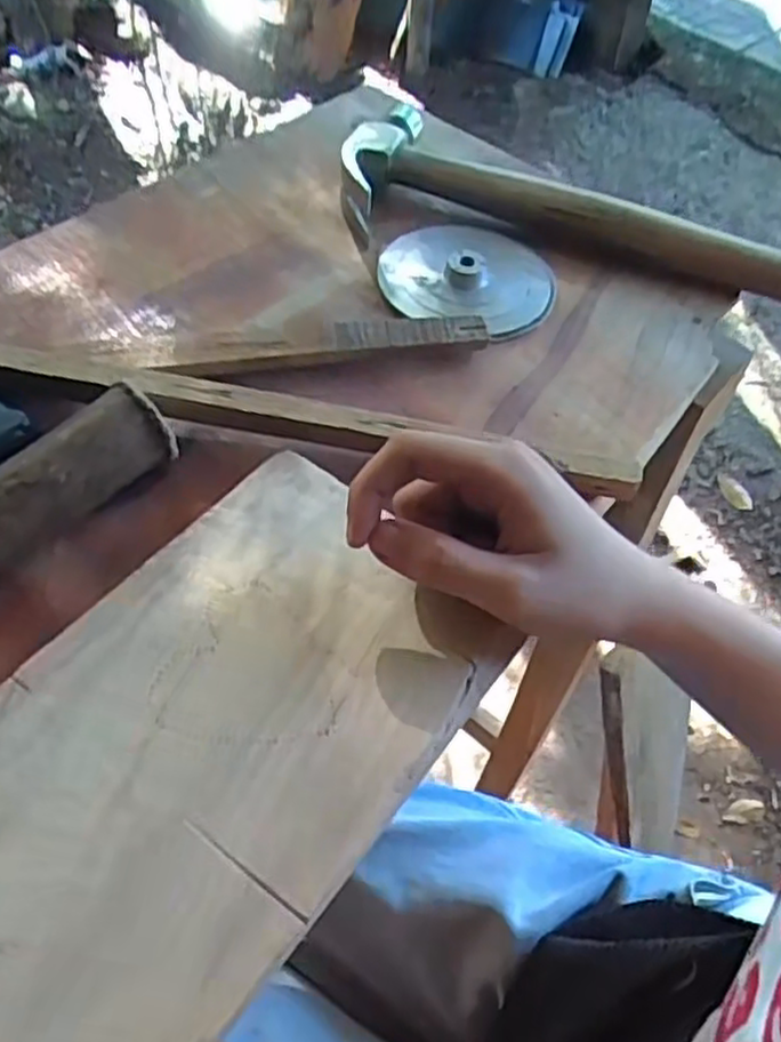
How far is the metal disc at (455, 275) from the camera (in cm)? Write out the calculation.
Edges: (378, 255), (554, 301)
Actual size: about 10.2 cm
Size in pixels = sqrt((554 - 378)^2 + (301 - 255)^2) = 182 px
Focal length: about 810 px
Distance = focal length * actual size / size in pixels = 810 * 10.2 / 182 = 45.4 cm
